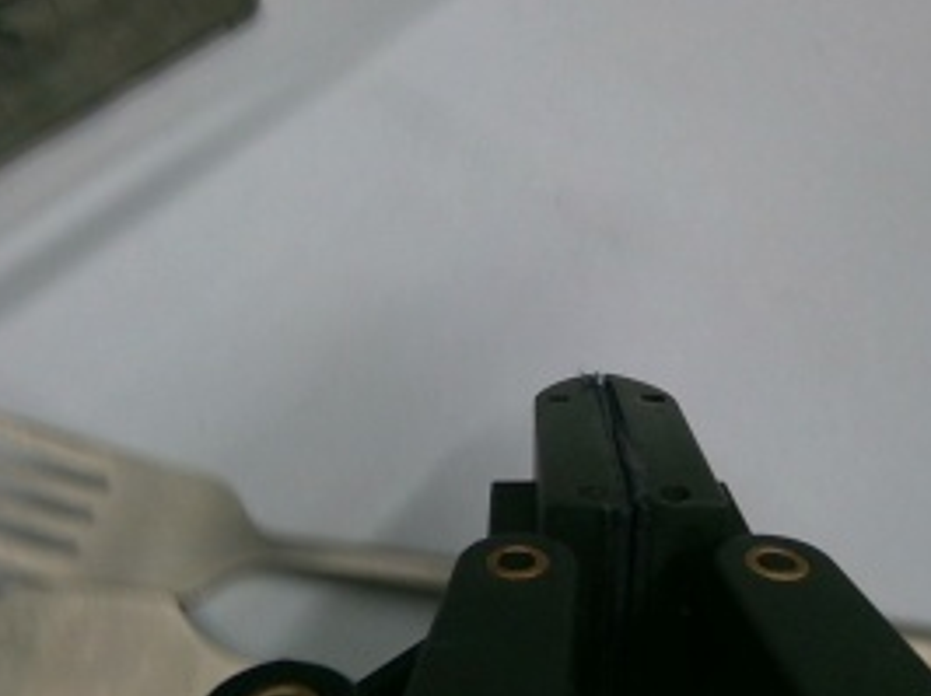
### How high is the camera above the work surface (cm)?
12.9 cm.

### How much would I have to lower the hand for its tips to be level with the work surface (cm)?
2.8 cm.

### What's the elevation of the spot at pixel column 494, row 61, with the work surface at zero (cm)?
0.0 cm.

